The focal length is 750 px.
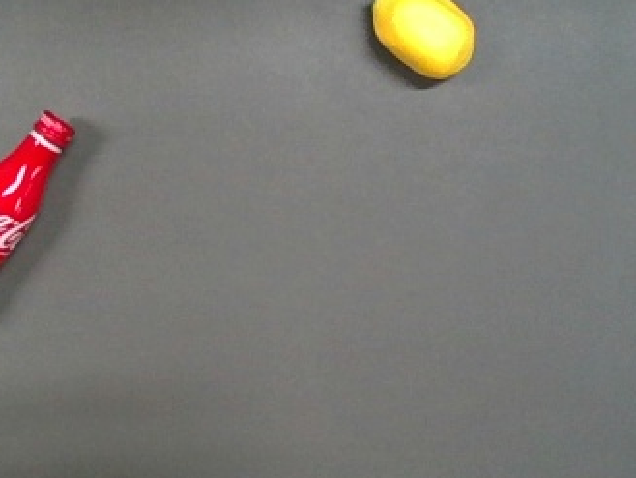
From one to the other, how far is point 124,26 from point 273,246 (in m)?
0.206

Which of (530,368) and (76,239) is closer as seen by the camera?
(76,239)

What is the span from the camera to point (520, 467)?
64.3 centimetres

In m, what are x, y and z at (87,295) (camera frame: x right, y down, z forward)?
(-0.186, 0.045, 0.586)

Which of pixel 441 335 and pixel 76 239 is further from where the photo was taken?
pixel 441 335

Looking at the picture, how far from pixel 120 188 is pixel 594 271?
386mm

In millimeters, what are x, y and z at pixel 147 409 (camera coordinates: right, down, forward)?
(-141, 141, 601)

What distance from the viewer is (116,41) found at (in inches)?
22.30

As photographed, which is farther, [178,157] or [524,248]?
[524,248]

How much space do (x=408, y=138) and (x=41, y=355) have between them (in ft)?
1.127

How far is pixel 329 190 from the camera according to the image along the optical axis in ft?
1.961

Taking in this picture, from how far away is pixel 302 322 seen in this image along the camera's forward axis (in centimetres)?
60.7

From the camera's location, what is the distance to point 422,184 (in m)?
0.605

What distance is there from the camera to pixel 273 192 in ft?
1.945

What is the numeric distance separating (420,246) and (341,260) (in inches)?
2.52

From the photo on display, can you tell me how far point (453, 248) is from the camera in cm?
61.4

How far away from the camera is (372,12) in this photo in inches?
23.05

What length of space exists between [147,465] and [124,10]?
0.368m

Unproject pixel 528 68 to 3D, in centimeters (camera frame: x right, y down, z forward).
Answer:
(16.0, -13.1, 60.4)

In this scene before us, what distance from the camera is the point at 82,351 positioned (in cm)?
59.0

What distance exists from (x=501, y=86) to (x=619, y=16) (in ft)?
0.336
